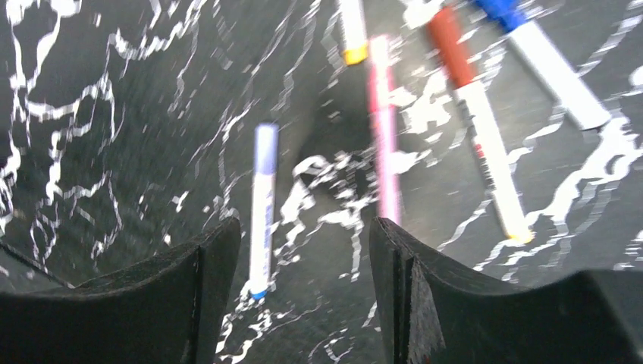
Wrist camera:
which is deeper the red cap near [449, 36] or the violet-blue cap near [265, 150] The farther one is the violet-blue cap.
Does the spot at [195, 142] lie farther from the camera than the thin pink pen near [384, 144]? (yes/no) yes
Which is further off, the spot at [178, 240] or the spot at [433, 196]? The spot at [178, 240] is the more distant one.
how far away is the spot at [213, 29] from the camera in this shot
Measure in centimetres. The camera is 19.5 cm from the spot at [213, 29].
